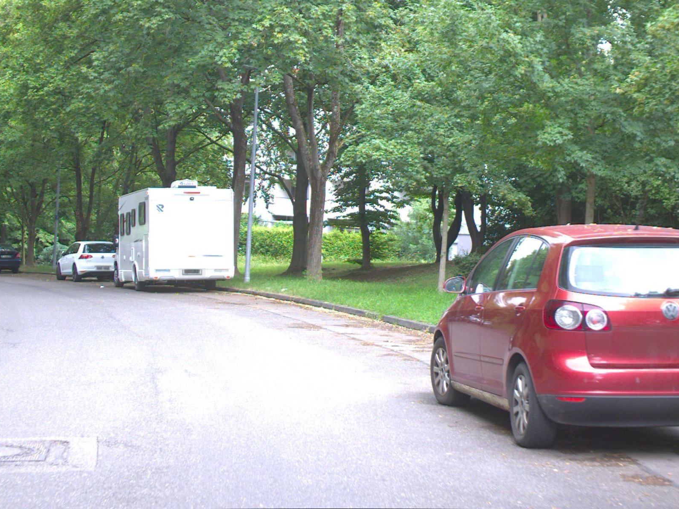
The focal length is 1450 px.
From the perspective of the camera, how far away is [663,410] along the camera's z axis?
9505 millimetres

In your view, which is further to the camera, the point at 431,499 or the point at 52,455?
the point at 52,455

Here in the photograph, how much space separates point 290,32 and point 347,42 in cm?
159

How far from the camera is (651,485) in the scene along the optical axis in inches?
344

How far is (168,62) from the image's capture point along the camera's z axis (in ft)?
122

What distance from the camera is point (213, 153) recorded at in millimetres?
63899

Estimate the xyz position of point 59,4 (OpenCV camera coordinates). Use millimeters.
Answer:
(-8293, -7344, 43008)

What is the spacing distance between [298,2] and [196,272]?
859 cm

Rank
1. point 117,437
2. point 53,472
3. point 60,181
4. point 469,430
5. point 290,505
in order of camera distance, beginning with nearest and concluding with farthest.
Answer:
1. point 290,505
2. point 53,472
3. point 117,437
4. point 469,430
5. point 60,181

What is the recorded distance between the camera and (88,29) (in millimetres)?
43713

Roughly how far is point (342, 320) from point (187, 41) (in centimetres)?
1415

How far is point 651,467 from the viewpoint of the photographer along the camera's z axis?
952 centimetres

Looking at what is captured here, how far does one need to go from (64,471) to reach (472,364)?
164 inches

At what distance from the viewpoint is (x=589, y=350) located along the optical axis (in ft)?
31.4

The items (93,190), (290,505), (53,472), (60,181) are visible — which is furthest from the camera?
(60,181)

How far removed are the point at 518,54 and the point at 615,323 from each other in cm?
1145

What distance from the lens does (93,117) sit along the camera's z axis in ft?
143

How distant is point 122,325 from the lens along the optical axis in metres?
23.3

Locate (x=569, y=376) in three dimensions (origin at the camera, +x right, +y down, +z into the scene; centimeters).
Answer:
(152, 80, 964)

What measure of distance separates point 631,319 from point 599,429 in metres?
0.75

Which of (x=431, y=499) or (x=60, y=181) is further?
(x=60, y=181)

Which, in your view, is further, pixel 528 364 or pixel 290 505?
pixel 528 364

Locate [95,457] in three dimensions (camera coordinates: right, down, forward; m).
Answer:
(-1.55, 1.29, 9.26)
